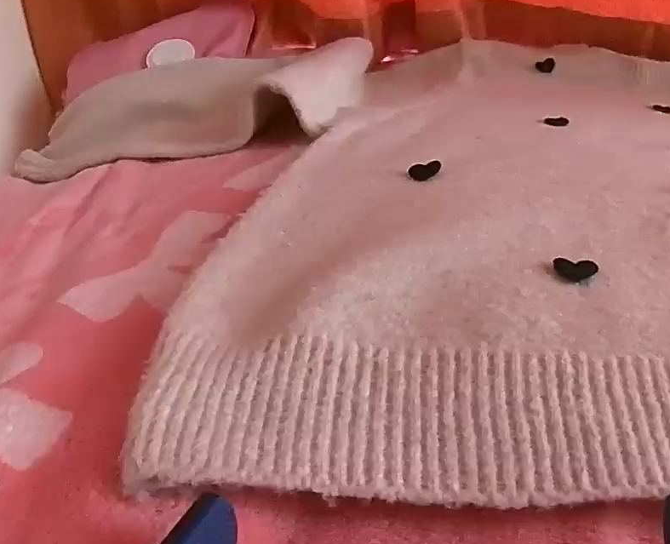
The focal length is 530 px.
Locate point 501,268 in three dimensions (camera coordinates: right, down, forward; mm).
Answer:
(69, -2, 213)

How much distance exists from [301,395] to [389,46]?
1.650ft

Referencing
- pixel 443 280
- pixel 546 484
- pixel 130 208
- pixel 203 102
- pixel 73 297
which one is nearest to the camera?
pixel 546 484

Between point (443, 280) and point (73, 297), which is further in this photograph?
point (73, 297)

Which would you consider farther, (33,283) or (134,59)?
(134,59)

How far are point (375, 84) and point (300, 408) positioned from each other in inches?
16.39

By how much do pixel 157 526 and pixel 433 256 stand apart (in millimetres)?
153

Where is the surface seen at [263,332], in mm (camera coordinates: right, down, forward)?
(-27, 22, 196)

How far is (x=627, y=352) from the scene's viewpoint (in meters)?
0.16

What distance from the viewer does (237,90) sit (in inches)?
19.53

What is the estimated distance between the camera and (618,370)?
15.5 cm

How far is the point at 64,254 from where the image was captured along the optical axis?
1.032ft

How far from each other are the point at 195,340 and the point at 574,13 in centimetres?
48.9

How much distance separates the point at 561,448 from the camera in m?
0.14

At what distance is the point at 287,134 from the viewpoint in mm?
424

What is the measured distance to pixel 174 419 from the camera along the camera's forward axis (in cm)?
16.3

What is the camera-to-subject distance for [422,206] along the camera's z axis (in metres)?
0.27

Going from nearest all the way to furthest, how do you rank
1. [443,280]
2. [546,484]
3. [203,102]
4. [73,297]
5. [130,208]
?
[546,484] < [443,280] < [73,297] < [130,208] < [203,102]

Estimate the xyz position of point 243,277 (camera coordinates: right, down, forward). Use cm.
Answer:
(-4.2, 0.2, 23.6)

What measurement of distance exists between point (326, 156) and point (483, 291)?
0.604ft

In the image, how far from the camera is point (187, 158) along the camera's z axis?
424 millimetres

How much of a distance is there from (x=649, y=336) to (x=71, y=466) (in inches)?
8.55

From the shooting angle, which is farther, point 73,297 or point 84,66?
point 84,66
